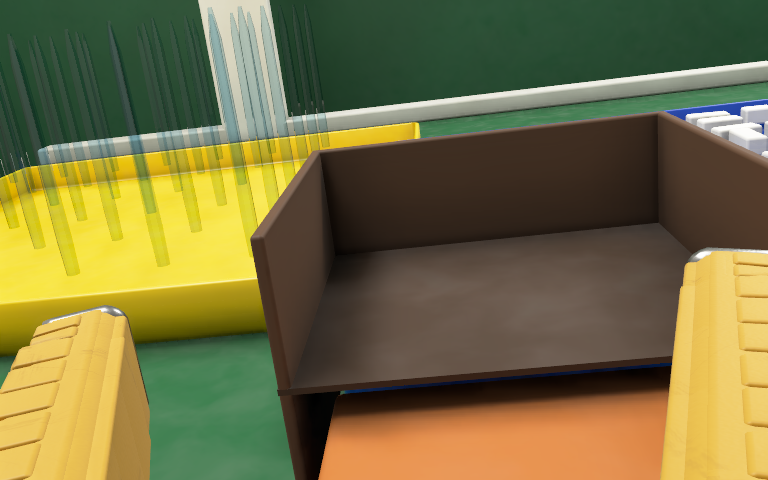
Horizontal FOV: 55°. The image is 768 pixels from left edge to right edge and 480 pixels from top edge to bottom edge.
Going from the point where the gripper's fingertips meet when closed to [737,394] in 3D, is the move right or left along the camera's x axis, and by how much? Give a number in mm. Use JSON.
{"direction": "right", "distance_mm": 44}

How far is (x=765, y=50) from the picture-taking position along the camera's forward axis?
2.132 m

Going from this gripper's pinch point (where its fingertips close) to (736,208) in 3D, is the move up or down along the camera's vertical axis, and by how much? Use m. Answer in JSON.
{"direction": "up", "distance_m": 0.036}

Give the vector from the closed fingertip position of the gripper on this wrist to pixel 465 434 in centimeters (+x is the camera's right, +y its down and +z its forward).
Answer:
(2.9, 5.8, 13.0)

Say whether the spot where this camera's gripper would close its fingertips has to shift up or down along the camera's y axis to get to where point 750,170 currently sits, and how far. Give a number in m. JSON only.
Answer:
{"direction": "up", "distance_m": 0.052}

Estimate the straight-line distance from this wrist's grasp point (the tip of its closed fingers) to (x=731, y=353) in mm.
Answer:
75

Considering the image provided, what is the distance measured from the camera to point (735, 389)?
0.100 metres

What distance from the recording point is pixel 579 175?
0.457m

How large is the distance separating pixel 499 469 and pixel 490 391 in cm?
5.7

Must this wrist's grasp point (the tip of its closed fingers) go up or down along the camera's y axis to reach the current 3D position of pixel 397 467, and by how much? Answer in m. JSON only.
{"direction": "down", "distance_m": 0.066}

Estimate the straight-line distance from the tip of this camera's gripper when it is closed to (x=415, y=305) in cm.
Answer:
22.0

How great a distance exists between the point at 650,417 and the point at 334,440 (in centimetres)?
12.8

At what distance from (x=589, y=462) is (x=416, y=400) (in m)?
0.084

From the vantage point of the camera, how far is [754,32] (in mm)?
2118

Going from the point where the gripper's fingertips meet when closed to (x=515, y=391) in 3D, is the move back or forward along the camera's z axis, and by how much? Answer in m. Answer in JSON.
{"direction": "forward", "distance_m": 0.157}

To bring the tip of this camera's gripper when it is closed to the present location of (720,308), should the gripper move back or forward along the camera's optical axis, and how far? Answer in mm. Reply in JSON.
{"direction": "back", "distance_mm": 42}

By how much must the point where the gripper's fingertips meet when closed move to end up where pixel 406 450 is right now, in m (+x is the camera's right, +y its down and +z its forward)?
(0.005, 0.062, 0.125)

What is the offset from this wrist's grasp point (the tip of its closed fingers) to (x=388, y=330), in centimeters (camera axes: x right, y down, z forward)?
(-0.2, 2.3, 19.4)

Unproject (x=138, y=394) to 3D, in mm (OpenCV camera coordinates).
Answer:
(-52, 33, 155)

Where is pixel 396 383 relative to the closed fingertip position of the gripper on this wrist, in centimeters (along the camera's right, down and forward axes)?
(0.1, 4.0, 14.6)
